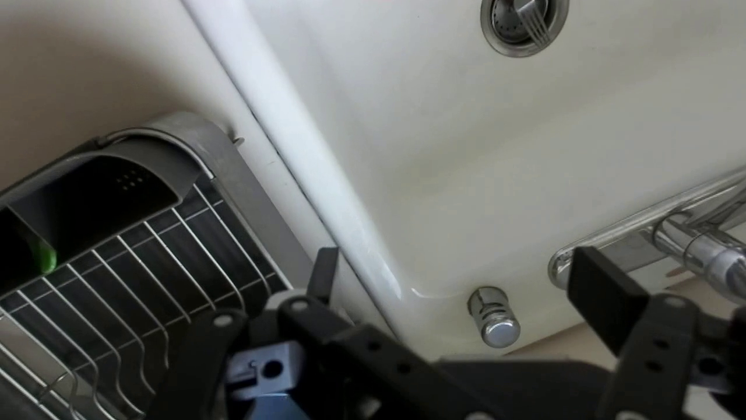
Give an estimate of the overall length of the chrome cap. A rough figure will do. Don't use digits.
Seven centimetres.
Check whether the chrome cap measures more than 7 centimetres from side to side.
No.
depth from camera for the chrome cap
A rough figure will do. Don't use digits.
Forty-three centimetres.
